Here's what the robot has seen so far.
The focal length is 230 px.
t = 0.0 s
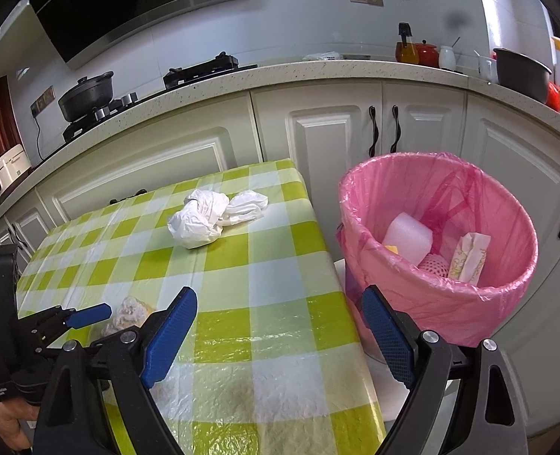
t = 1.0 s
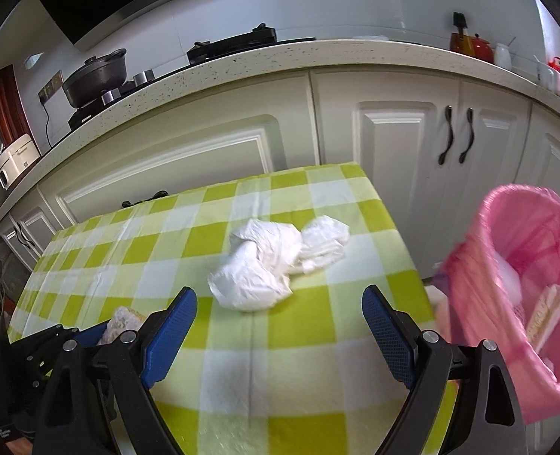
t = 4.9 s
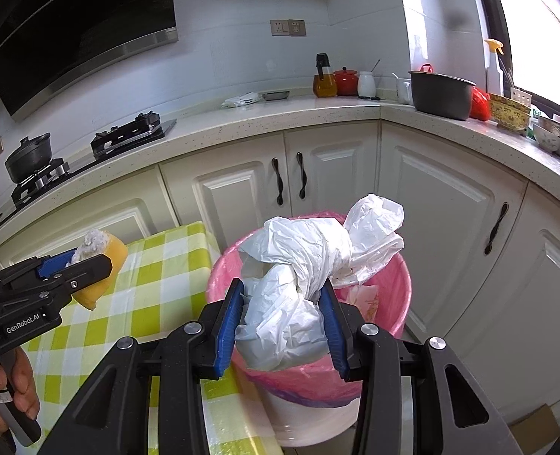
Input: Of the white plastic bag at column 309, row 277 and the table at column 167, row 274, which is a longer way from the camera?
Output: table
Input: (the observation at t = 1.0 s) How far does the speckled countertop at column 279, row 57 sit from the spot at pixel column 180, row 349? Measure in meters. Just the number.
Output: 0.362
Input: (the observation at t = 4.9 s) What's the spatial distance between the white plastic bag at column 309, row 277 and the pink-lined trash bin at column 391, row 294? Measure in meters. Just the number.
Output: 0.216
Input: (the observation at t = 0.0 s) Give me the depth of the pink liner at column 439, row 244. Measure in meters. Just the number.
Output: 0.321
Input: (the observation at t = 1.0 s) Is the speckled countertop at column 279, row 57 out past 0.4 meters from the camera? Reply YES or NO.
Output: NO.
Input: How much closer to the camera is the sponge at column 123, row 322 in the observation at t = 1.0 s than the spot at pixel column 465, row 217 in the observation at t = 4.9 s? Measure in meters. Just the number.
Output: 0.249
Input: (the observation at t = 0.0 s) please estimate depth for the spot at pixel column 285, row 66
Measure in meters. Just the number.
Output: 0.357
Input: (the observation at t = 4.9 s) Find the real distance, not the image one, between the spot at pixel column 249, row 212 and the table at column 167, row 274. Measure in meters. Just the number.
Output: 0.275
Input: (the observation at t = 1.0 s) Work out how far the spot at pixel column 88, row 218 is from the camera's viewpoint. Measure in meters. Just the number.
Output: 0.453
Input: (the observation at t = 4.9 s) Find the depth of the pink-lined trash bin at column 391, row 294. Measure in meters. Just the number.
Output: 0.264
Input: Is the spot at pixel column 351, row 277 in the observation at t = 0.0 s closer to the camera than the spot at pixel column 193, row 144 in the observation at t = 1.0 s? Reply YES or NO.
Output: YES.
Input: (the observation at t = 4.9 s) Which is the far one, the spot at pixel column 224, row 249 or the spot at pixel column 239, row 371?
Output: spot at pixel column 224, row 249
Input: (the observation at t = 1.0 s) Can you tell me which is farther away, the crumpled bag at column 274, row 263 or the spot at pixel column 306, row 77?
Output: spot at pixel column 306, row 77
